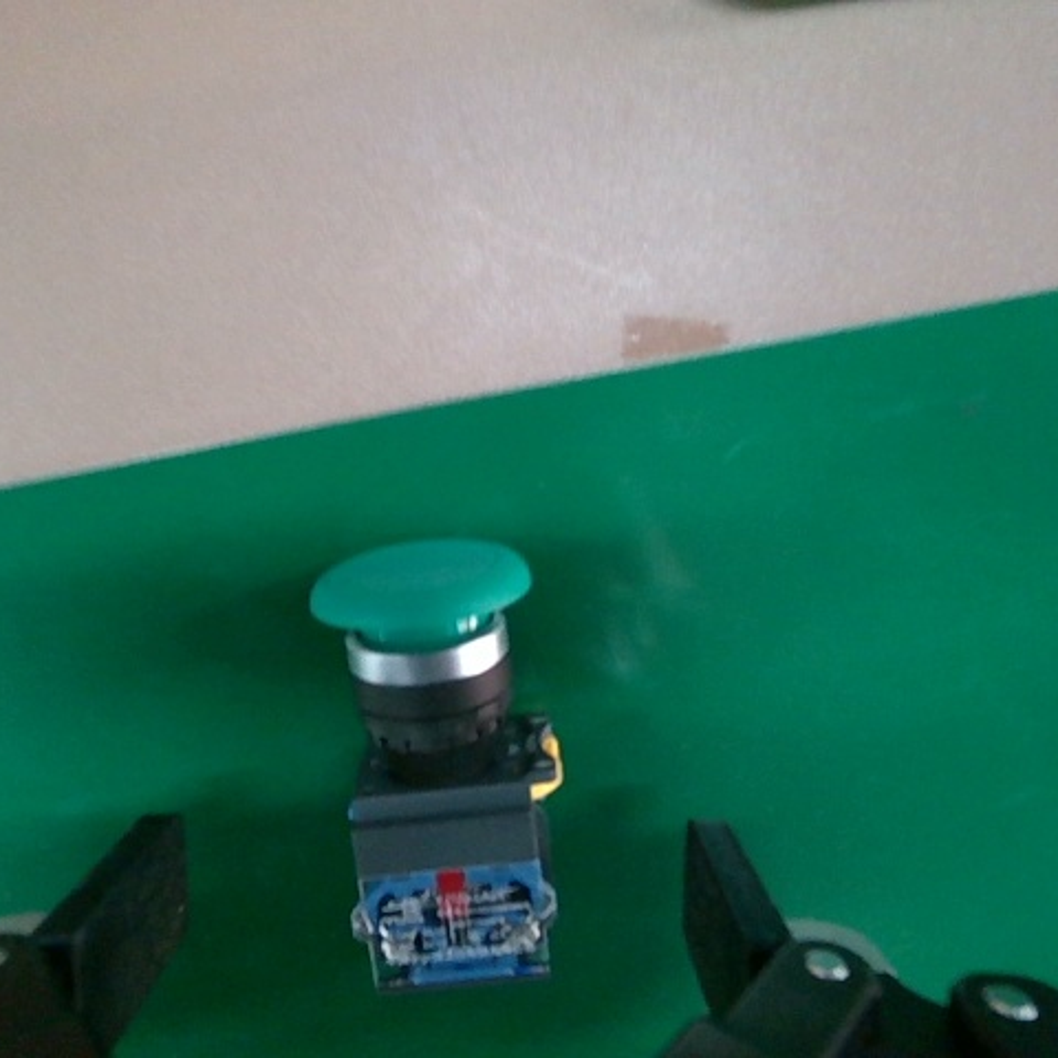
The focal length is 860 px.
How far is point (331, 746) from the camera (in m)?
0.172
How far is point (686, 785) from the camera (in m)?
0.175
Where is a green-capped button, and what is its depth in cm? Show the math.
Pixel: (413, 596)
Edge pixels: (311, 604), (528, 588)
Span in pixels = sqrt((528 - 311)**2 + (604 - 588)**2) = 218 px
Real span ~ 3.8 cm
Distance from the camera = focal length * real span / span in pixels = 860 * 3.8 / 218 = 15.0 cm
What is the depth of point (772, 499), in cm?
16.7
